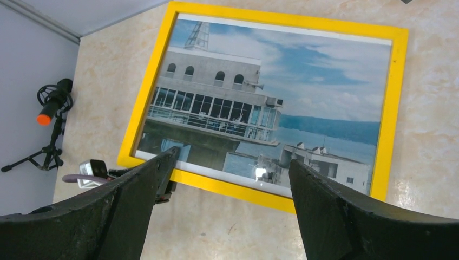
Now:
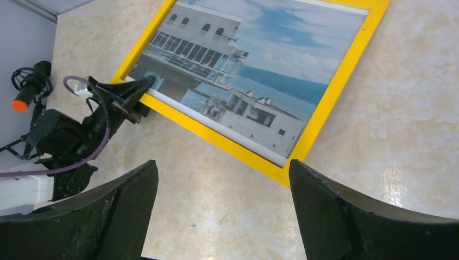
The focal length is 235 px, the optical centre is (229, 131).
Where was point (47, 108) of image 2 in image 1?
[67, 121]
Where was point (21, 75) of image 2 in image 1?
[46, 91]
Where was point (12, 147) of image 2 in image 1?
[34, 158]
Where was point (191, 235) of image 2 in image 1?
[201, 244]
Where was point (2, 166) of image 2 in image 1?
[24, 176]
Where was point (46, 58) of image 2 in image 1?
[68, 76]
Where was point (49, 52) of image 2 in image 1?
[71, 70]
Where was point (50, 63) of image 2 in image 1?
[71, 81]
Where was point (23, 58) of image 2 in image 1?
[48, 76]
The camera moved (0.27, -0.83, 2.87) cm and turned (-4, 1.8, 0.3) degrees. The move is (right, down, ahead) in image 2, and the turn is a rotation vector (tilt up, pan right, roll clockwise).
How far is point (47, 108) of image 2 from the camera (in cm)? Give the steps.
Match in image 1: (67, 121)
Lens distortion: small
Corrected for the turn = (67, 121) rotated by (4, -1.8, -0.3) degrees = (55, 105)
Disparity in x = 55 - 47 = 8 px, too small to triangulate
Estimated depth: about 73.2 cm
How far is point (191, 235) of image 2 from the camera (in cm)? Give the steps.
Match in image 1: (201, 244)
Lens distortion: small
Corrected for the turn = (201, 244) rotated by (4, -1.8, -0.3) degrees = (195, 225)
Disparity in y = 225 - 235 = -10 px
Pixels from centre = 225 - 131 = 94 px
Depth = (focal length * move down - pixels from centre * move ahead) / disparity = (235 * (-0.83) - 94 * 2.87) / (-10) = (-195.05 - 269.78) / (-10) = -464.83 / (-10) = 46.5 cm
